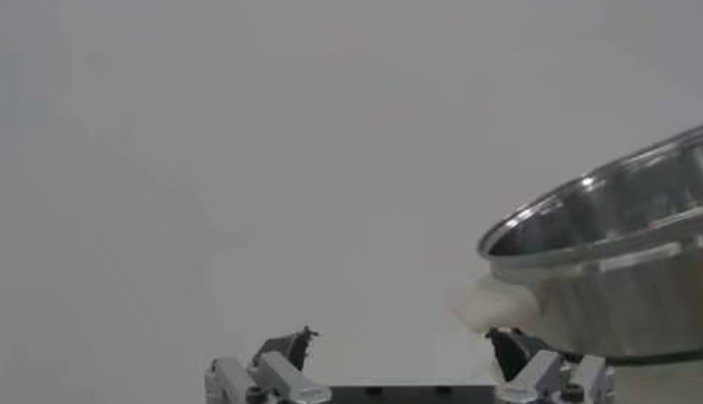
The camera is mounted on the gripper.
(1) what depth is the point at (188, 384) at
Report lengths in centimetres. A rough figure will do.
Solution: ~58 cm.
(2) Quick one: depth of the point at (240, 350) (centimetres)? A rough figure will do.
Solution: ~59 cm.
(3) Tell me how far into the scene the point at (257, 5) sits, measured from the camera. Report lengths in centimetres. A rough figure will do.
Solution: ~56 cm.
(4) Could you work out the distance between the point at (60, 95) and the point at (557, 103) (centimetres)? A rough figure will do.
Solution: ~59 cm.
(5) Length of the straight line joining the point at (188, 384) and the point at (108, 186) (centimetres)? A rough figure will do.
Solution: ~25 cm.
